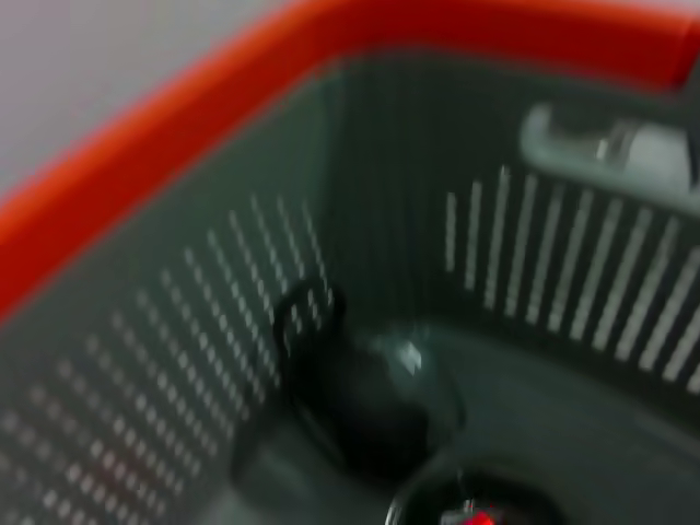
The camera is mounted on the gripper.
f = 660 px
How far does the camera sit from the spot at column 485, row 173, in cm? 25.5 centimetres.
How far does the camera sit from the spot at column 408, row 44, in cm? 22.6 centimetres.
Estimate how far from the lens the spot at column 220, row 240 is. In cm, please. 22.7 centimetres.
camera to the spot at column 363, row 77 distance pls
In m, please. 0.235 metres.
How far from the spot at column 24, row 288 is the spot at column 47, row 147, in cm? 10.2 centimetres.
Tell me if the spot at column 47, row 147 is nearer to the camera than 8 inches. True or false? False.
